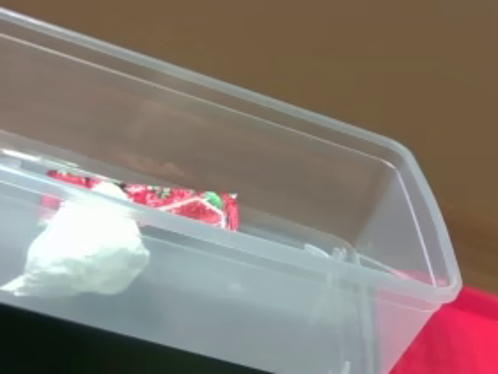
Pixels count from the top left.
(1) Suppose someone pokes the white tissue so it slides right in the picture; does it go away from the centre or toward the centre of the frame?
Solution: Toward the centre
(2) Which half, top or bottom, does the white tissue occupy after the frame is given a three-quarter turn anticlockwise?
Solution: Top
